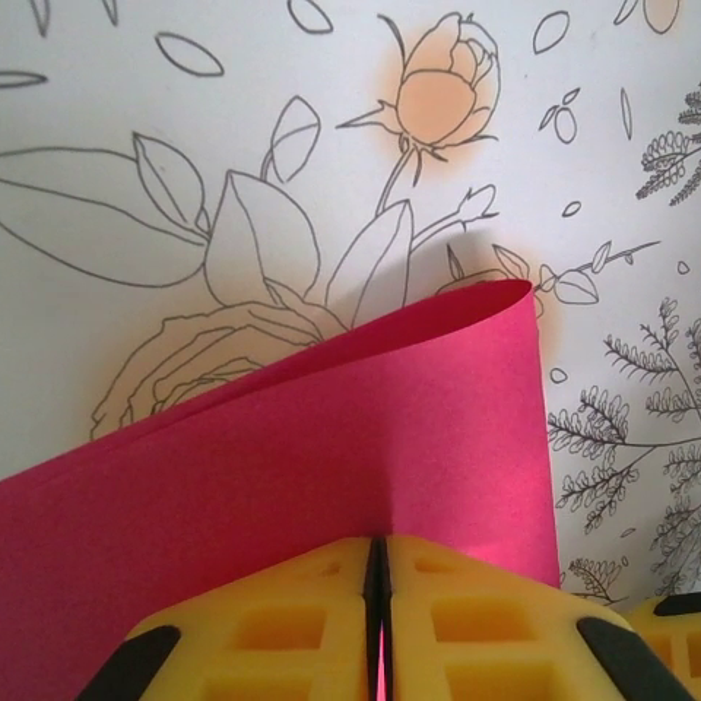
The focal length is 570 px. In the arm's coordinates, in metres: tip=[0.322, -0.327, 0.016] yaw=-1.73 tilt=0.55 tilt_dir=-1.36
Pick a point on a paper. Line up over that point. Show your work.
Paper: at (333, 453)
Where the gripper would land: (375, 558)
Offset right in the picture: about -0.008 m
Offset up in the picture: about 0.022 m
Picture right, in the arm's axes = (cos(yaw), sin(yaw)) = (cos(-1.73), sin(-1.73)) = (-0.159, -0.987)
Picture up, in the arm's axes = (-sin(yaw), cos(yaw)) = (0.987, -0.159)
Move = offset right * picture right + offset up * picture up = -0.008 * (-0.159, -0.987) + 0.022 * (0.987, -0.159) = (0.023, 0.004) m
New position = tip + move = (0.322, -0.327) + (0.023, 0.004) = (0.345, -0.323) m
Distance to move = sqrt(0.023^2 + 0.004^2) = 0.023 m
Already lined up (within 0.02 m)? 0.023 >= 0.02, so no
